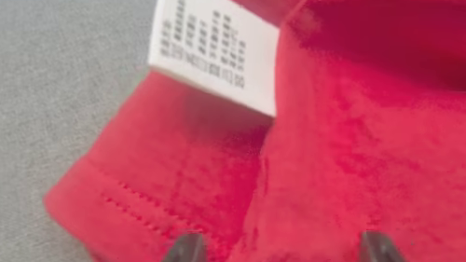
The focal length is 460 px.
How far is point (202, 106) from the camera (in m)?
0.107
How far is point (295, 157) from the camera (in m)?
0.104
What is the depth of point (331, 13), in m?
0.110
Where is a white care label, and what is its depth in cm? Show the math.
Location: (211, 49)
Opposite edges: (155, 15), (274, 62)
Size in the image = √((274 − 155)² + (62 − 15)²) = 128 px
Real size ≈ 2.9 cm
Depth = focal length × real size ÷ size in the image = 460 × 2.9 ÷ 128 = 10.4 cm
